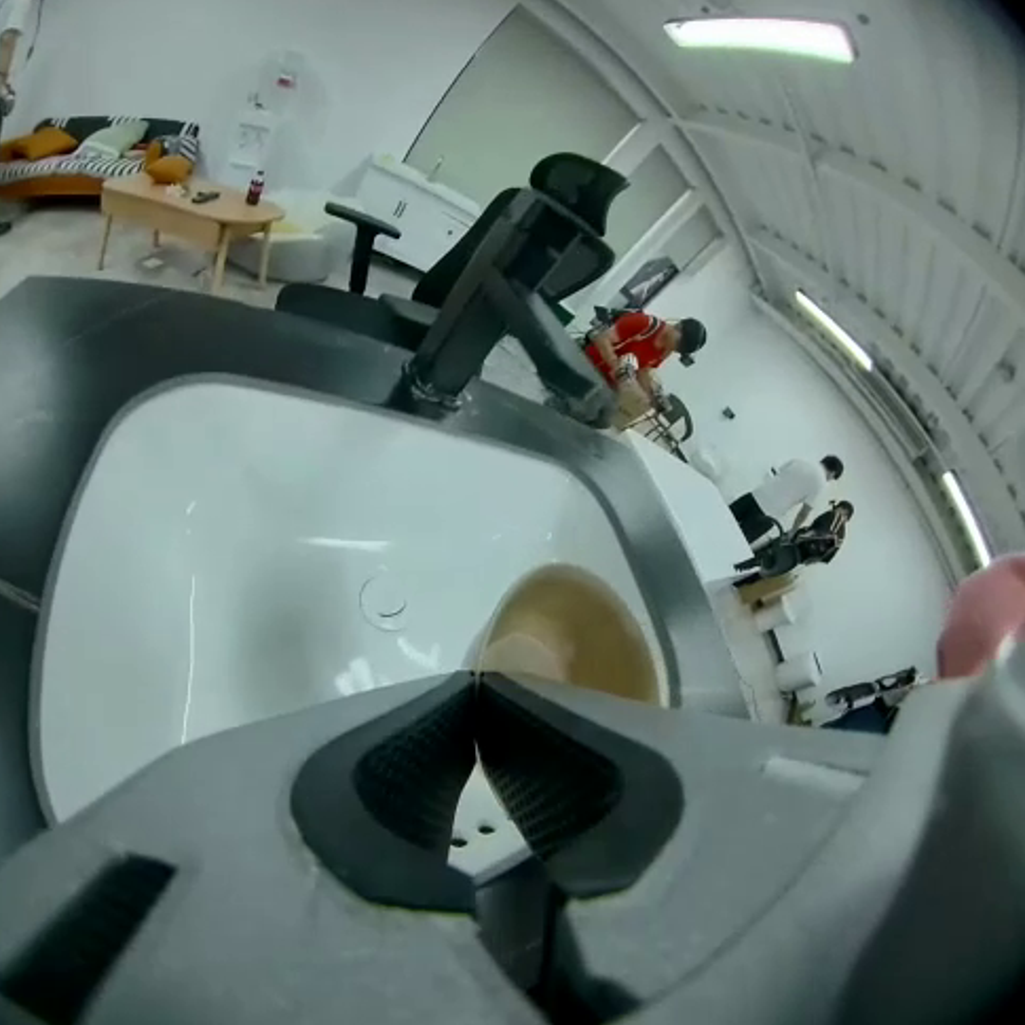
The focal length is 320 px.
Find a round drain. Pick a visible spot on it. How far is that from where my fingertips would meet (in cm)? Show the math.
Where the fingertips would meet: pixel (497, 659), depth: about 11.0 cm
Round drain: pixel (383, 601), depth: about 29.9 cm
Ahead = object depth - fingertip depth = 29.9 - 11.0 = 18.9 cm
Right of the fingertips: about -9.8 cm
Down from the fingertips: about 3.3 cm
Straight-line distance = sqrt(ahead^2 + right^2 + down^2) = sqrt(18.9^2 + (-9.8)^2 + 3.3^2) = 21.5 cm
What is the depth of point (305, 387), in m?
0.202
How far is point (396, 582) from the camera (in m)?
0.314
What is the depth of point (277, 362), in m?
0.199
